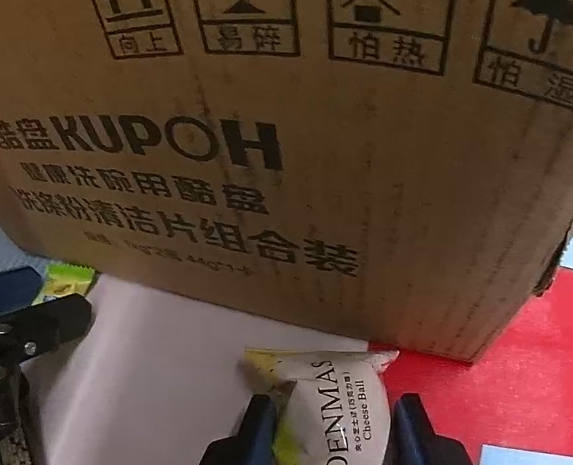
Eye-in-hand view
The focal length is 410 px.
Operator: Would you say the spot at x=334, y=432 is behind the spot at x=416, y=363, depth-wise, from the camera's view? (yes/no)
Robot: No.
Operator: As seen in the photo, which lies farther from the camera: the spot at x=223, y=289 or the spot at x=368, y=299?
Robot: The spot at x=223, y=289.
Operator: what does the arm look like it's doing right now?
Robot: It seems to be picking up a small packet with the gripper.
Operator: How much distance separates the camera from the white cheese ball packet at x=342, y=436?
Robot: 9.5 cm.
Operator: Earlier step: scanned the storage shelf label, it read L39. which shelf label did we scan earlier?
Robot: Shelf label L39
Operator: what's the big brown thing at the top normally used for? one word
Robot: Shipping
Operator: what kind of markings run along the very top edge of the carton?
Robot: Black handling symbols in boxes
